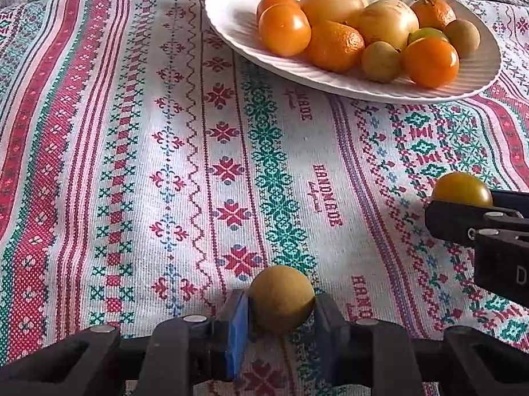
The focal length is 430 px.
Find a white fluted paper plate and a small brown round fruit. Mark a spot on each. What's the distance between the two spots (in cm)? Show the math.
White fluted paper plate: pixel (230, 4), depth ≈ 28.1 cm
Small brown round fruit: pixel (281, 296), depth ≈ 15.3 cm
Difference in the image plane ≈ 18.0 cm
Depth difference = 28.1 - 15.3 = 12.8 cm
Straight-line distance = √(difference in the image plane² + depth difference²) = √(18.0² + 12.8²) = 22.1 cm
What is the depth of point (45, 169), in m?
0.205
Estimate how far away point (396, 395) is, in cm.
7.0
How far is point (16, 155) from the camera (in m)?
0.212
